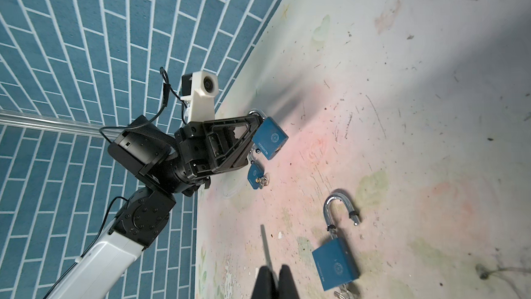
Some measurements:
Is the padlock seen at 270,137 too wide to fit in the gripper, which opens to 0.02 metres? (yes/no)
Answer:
yes
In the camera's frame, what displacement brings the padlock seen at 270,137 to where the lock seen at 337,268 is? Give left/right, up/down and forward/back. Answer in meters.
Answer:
right 0.068; down 0.127; back 0.025
